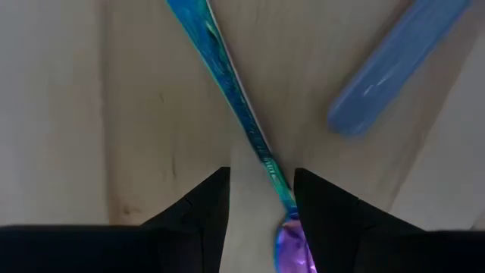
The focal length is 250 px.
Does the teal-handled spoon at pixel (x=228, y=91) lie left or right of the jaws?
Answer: Left.
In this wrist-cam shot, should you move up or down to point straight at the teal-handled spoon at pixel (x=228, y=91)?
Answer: Up.
